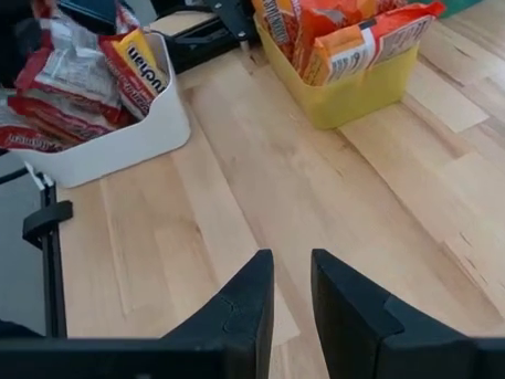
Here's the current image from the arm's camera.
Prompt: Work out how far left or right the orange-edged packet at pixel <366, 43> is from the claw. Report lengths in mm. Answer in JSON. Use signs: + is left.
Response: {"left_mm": -78}

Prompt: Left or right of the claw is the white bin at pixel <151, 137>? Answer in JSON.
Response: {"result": "left"}

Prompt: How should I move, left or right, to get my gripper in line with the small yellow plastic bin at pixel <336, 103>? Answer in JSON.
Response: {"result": "right"}

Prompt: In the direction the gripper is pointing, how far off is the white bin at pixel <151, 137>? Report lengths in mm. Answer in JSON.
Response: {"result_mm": 316}

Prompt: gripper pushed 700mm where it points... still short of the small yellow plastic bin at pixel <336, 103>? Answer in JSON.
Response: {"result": false}

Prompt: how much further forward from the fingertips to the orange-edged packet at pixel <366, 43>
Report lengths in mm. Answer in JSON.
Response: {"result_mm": 235}

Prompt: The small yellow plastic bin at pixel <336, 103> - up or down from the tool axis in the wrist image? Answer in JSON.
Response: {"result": "up"}

